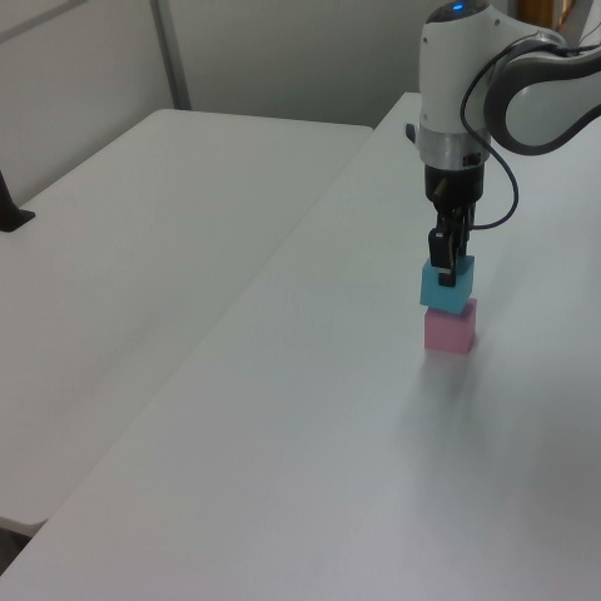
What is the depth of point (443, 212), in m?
0.96
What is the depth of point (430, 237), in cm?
95.8
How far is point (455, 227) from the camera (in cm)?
98.0
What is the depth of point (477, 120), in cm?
89.0
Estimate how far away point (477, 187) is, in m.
0.95
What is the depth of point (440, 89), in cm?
86.6
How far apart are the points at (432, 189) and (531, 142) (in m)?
0.19
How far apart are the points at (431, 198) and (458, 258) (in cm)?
13.6
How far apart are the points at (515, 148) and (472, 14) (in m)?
0.15
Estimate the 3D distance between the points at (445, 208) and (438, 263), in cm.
7.5
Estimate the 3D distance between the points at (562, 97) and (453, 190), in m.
0.21
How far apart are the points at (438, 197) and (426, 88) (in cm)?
14.0
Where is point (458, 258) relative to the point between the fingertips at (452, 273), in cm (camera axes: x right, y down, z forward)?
1.0, -2.2, 1.3
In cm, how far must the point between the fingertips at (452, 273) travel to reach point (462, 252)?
3.3
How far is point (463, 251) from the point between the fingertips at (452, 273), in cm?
3.5
